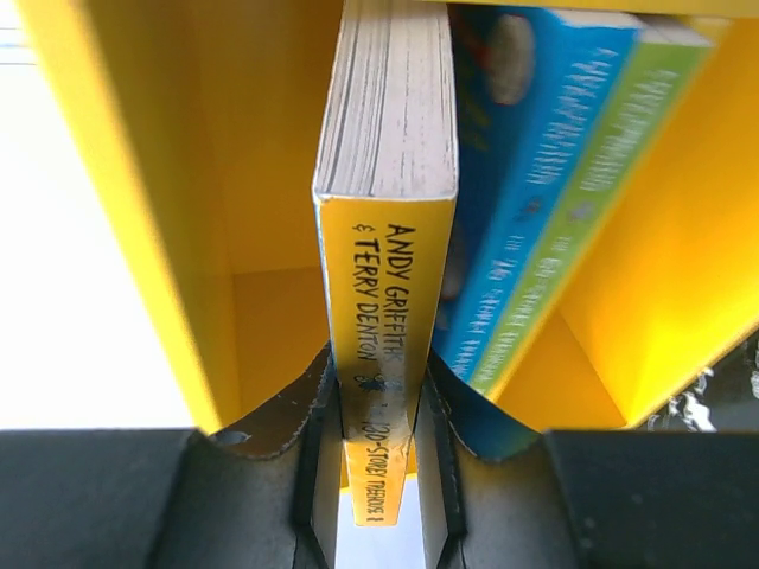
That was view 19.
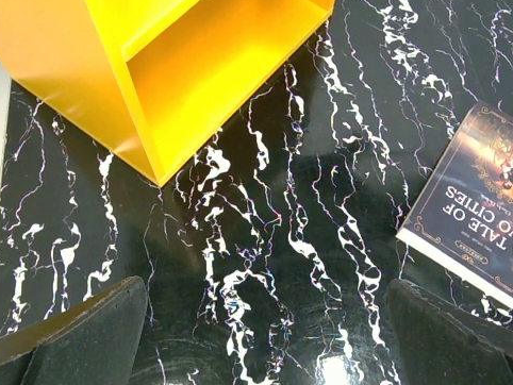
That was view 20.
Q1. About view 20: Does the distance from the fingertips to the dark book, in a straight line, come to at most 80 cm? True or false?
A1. true

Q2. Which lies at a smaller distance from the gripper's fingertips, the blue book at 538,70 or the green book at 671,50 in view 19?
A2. the blue book

